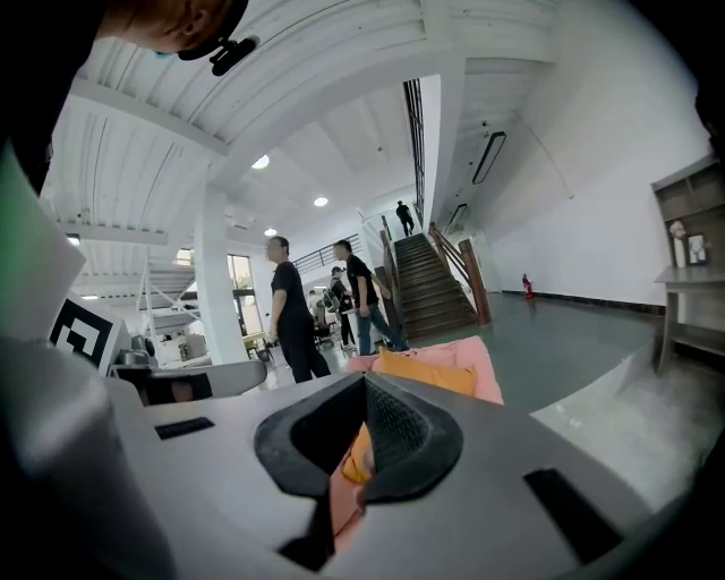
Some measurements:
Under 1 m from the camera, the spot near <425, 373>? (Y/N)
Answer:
Y
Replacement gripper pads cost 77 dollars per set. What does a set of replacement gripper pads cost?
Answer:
A set costs 77 dollars.
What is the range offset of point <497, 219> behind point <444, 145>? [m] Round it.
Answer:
1.4
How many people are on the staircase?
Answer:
One.
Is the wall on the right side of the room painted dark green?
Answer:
No, it's white.
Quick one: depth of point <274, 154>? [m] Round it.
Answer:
3.7
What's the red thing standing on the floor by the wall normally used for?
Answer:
Putting out fires.
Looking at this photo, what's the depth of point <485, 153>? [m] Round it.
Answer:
1.6
